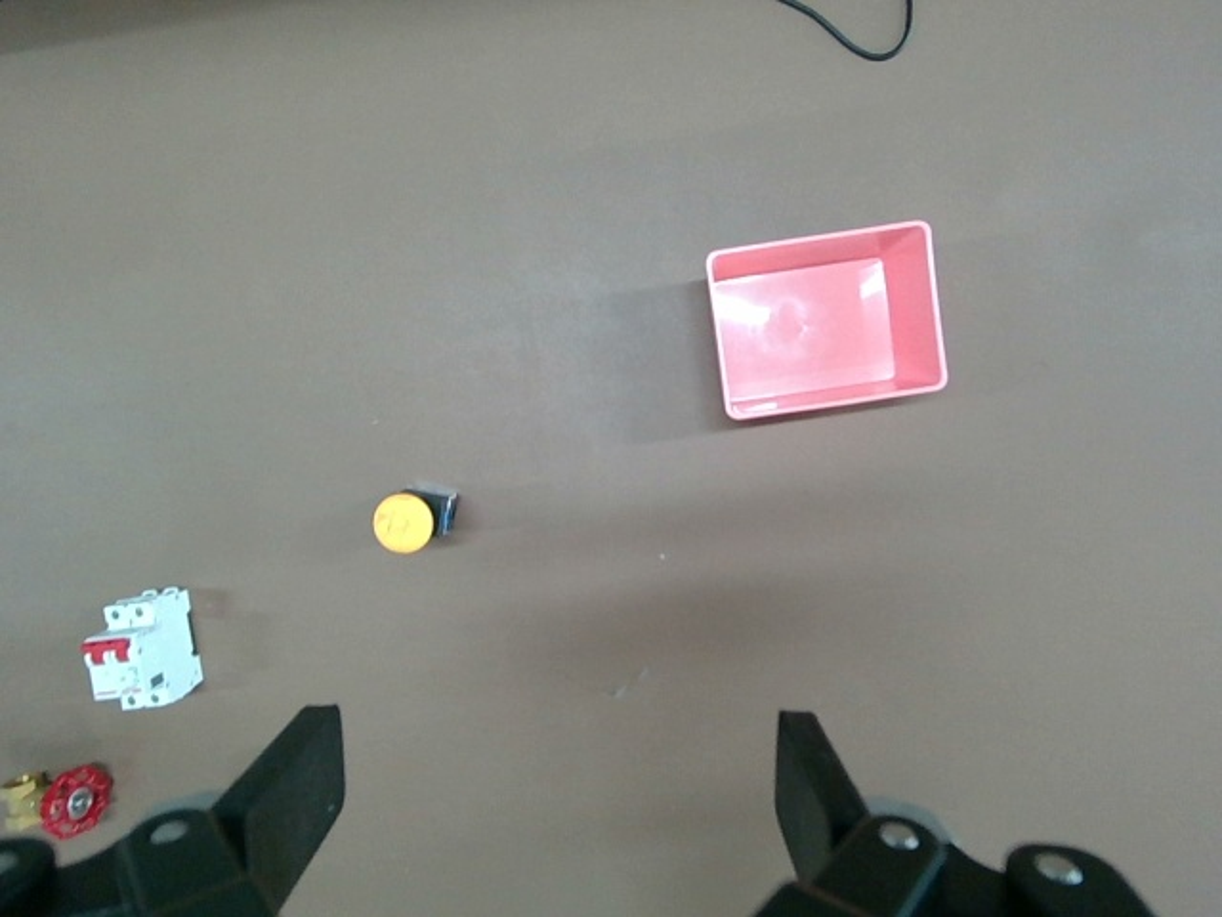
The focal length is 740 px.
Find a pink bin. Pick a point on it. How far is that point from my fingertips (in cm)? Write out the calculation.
Where the fingertips would meet: pixel (567, 730), depth ≈ 16.4 cm
Pink bin: pixel (825, 319), depth ≈ 54.1 cm
Ahead = object depth − fingertip depth = 54.1 − 16.4 = 37.7 cm
Right of the fingertips ≈ 16.5 cm
Down from the fingertips ≈ -16.3 cm
Distance = √(ahead² + right² + down²) = √(37.7² + 16.5² + (-16.3)²) = 44.3 cm
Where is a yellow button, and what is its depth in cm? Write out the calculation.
Position in the image: (401, 516)
Edge pixels: (381, 502), (425, 545)
Size in the image = √((425 − 381)² + (545 − 502)²) = 62 px
Real size ≈ 4.0 cm
Depth = focal length × real size / size in the image = 740 × 4.0 / 62 = 47.7 cm
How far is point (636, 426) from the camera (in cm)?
55.1
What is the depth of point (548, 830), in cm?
57.9
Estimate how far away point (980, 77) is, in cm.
52.6
